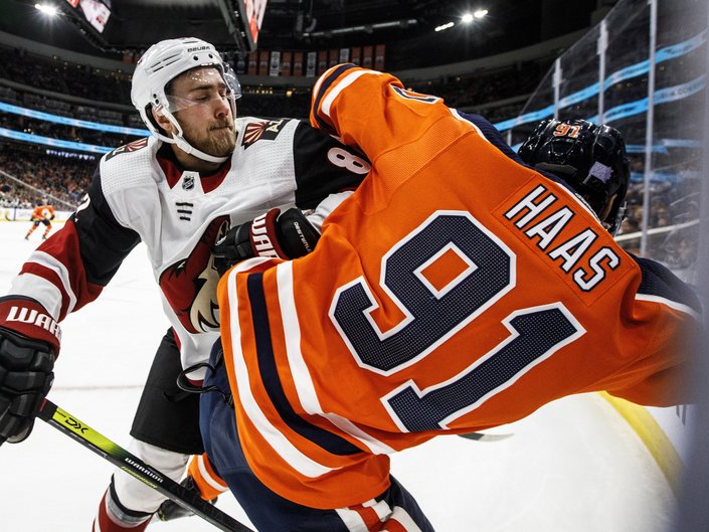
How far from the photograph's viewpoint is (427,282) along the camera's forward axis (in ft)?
2.08

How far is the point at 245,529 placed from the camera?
119cm

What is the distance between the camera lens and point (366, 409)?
683 millimetres

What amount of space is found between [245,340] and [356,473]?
265 mm

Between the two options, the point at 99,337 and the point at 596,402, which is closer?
the point at 596,402

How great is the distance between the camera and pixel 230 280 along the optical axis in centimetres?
72

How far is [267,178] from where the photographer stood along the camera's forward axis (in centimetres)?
111

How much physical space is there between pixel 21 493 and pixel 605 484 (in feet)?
6.40

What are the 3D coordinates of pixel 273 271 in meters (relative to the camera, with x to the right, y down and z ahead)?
(-0.11, 0.01, 0.69)

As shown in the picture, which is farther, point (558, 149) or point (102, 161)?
point (102, 161)

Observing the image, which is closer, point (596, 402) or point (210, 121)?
point (210, 121)

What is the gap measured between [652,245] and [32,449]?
254 centimetres

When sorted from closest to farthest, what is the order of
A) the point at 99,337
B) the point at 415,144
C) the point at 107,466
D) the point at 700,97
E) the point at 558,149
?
the point at 700,97 < the point at 415,144 < the point at 558,149 < the point at 107,466 < the point at 99,337

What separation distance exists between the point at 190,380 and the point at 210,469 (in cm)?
24

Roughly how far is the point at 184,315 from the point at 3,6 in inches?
1092

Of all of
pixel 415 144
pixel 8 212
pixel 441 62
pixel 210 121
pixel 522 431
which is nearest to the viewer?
pixel 415 144

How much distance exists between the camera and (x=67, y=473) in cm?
179

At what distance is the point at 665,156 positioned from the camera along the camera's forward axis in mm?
1481

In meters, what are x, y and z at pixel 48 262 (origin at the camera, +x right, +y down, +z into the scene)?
(-0.76, -0.01, 1.25)

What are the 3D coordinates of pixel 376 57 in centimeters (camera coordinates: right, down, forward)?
(102, -970, 2385)

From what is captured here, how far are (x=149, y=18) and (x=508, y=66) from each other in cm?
1758

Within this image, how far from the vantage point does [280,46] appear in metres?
25.3

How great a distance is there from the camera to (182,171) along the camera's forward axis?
1.23m
